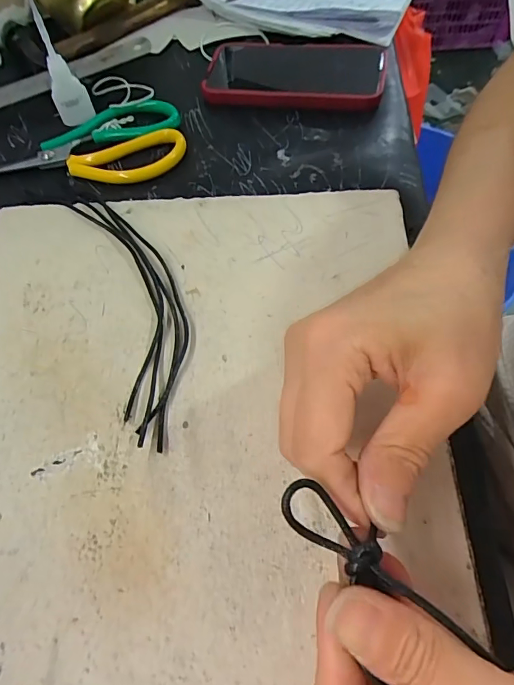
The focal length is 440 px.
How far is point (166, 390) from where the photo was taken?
24.9cm

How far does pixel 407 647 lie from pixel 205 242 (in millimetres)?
247

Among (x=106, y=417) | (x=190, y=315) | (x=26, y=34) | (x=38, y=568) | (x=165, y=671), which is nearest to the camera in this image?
(x=165, y=671)

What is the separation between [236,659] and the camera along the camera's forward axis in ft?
0.62

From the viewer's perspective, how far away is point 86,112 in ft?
1.36

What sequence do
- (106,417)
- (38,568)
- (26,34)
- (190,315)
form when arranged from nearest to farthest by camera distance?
(38,568)
(106,417)
(190,315)
(26,34)

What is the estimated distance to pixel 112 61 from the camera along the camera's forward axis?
0.43 meters

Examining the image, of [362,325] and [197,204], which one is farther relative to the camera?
[197,204]

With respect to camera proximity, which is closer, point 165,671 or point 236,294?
point 165,671

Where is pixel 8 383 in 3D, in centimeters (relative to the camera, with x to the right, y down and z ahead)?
(-14.8, 2.5, 25.7)

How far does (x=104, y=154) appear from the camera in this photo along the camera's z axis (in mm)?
383

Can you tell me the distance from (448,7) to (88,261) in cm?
218.3

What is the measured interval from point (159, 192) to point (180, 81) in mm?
162

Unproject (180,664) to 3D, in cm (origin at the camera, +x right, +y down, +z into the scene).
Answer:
(-3.3, 13.7, 18.8)

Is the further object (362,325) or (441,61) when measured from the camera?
(441,61)

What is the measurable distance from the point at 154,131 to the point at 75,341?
0.726 feet

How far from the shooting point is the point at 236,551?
0.682ft

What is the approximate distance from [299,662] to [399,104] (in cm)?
43.2

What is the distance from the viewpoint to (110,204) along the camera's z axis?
327 millimetres

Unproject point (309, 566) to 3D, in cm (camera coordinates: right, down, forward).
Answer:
(2.4, 10.2, 20.3)

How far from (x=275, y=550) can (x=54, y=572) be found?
0.11 metres

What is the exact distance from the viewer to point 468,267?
0.17m

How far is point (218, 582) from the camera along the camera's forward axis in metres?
0.20
